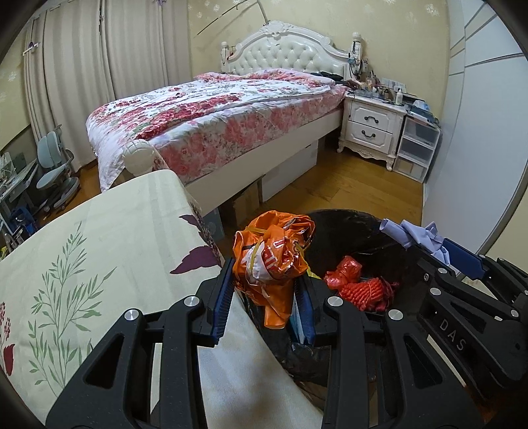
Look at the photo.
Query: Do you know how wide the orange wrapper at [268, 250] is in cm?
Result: 3.2
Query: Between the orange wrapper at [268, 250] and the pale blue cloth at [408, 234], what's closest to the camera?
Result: orange wrapper
